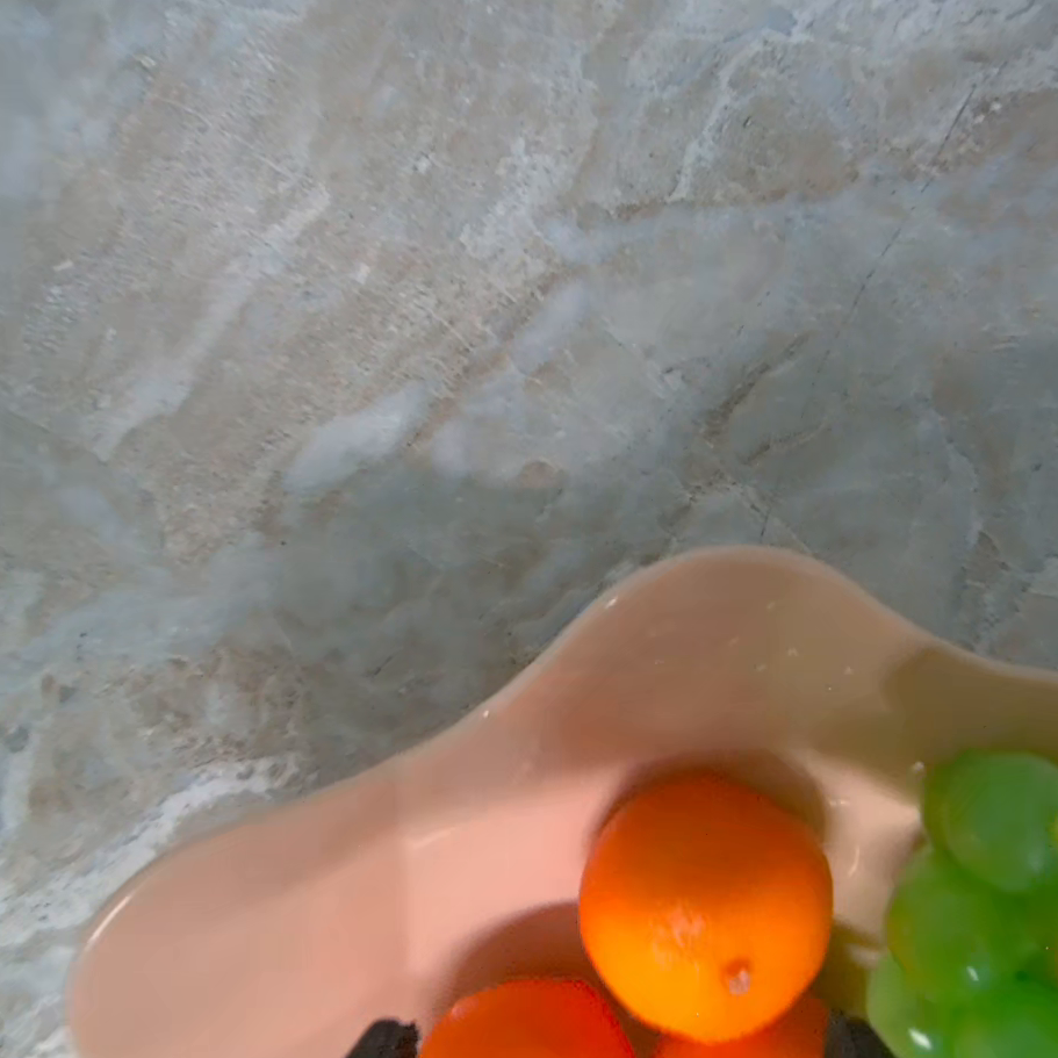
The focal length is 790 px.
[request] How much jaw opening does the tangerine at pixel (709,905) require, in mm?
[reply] 41
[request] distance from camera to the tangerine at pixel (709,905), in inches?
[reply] 5.0
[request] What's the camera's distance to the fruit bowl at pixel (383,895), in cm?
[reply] 13.2
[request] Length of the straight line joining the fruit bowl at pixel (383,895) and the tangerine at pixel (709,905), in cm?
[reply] 5.4
